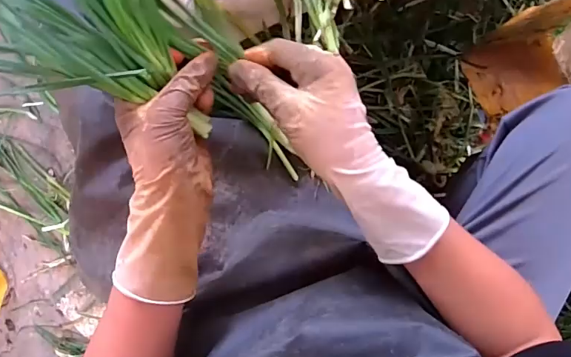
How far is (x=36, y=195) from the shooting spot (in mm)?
802

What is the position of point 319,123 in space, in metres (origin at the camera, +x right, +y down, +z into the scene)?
(0.023, -0.037, 0.305)

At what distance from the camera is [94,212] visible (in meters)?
0.430

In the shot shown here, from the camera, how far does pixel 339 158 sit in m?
0.306

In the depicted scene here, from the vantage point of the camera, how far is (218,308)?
39.0cm

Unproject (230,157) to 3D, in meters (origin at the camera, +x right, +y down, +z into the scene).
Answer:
(-0.057, -0.022, 0.471)

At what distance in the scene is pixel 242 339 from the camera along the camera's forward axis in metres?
0.348

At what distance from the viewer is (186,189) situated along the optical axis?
0.316 m

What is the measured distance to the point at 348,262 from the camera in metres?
0.381

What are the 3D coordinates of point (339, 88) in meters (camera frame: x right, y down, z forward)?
(0.037, -0.061, 0.306)

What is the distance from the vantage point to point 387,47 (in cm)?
79.0

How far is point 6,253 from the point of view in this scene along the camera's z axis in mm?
816

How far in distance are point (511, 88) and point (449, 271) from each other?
0.481 m

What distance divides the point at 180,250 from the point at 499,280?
254 millimetres
